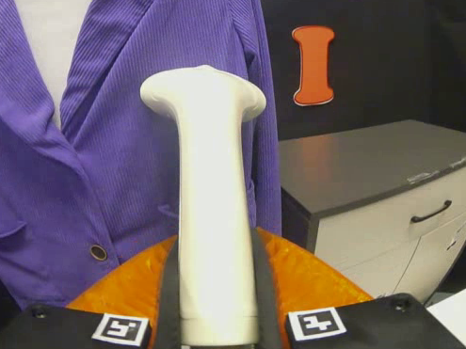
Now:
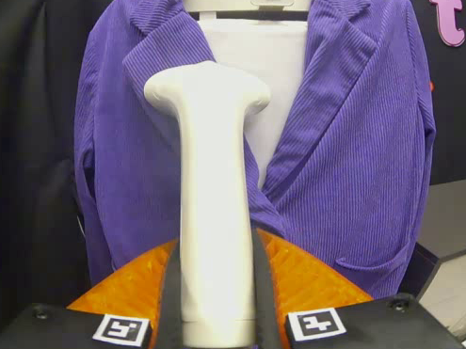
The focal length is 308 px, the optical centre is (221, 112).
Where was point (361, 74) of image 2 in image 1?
[153, 0]
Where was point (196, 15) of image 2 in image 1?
out of view
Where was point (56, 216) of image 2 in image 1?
out of view
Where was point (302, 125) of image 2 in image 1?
[86, 56]
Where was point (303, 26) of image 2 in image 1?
out of view
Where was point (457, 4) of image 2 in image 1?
out of view
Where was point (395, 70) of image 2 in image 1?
out of view
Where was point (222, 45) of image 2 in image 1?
out of view
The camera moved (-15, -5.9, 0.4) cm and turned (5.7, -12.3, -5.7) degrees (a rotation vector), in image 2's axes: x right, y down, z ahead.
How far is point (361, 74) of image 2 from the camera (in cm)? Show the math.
Match in image 1: (153, 0)
Lens distortion: too large to triangulate
Estimated depth: about 32.1 cm
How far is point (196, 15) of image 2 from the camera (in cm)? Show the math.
Match in image 1: out of view, so can't triangulate
Estimated depth: about 36.2 cm
